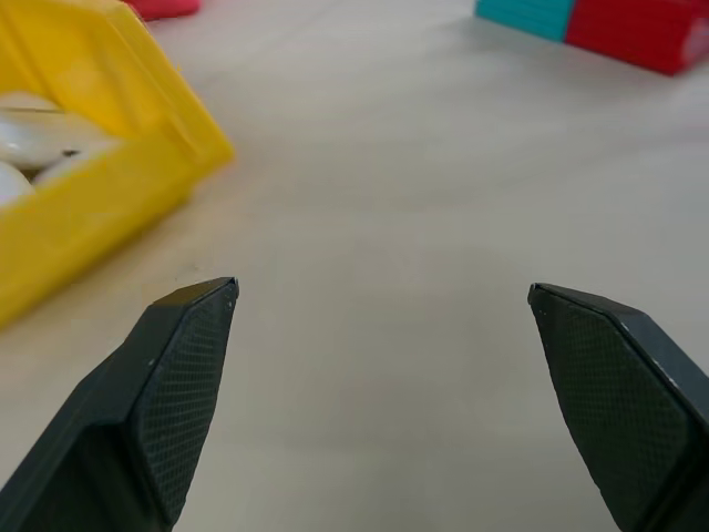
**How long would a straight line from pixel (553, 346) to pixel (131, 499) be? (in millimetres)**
The distance of pixel (553, 346) from pixel (131, 499) is about 83 mm.

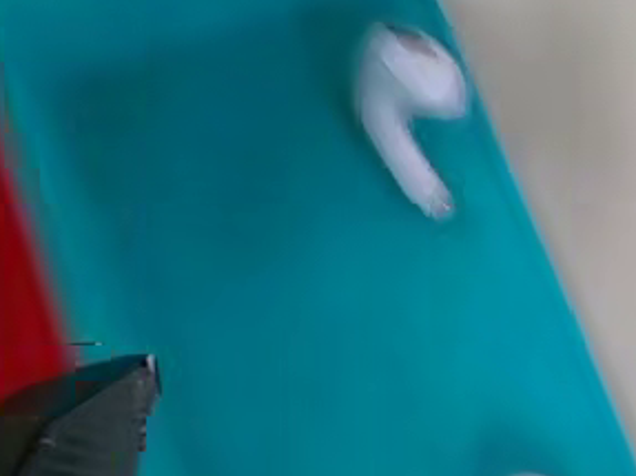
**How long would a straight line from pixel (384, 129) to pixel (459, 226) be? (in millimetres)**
The distance of pixel (384, 129) from pixel (459, 226) is about 26 mm.

